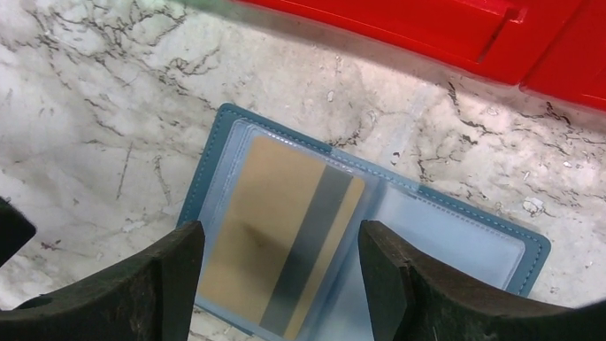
How far do I need to slide sideways to line up with the tan-gold credit card at <295, 196>?
0.2 in right
Is the gap between the fingertips and the blue card holder at <479, 243> smaller than 7 in? Answer yes or no.
yes
Please estimate how far the tan-gold credit card at <295, 196> lies ahead of the gripper tips along its pointing axis.
about 1.0 in
